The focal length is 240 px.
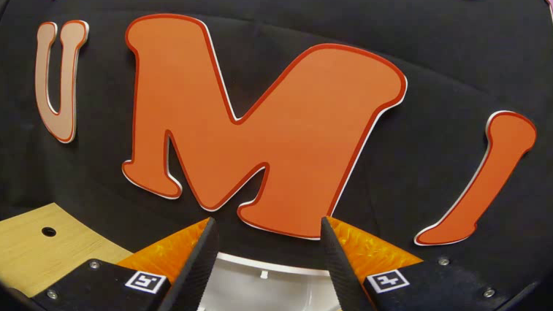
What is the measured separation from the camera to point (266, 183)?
28.9 cm

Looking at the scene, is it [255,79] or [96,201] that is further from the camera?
[96,201]

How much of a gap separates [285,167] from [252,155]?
0.04 meters

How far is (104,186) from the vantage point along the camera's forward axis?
0.37 meters

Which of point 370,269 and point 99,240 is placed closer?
point 370,269

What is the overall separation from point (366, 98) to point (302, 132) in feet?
0.27

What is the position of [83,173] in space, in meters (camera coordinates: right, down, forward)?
(-0.411, 0.066, 0.377)

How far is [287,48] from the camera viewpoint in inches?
8.59

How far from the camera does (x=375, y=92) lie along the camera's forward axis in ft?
0.73

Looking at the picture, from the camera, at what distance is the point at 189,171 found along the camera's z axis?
0.30m

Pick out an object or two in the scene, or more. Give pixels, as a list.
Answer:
- lid (269, 284)

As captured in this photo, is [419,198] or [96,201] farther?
[96,201]

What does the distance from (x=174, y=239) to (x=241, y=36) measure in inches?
8.85

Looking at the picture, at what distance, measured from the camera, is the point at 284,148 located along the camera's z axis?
0.26 metres

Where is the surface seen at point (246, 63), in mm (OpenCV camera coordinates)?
(-32, -110, 230)

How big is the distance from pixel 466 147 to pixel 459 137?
0.02 metres

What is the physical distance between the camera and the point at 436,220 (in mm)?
294

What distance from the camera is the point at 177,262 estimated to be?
96mm
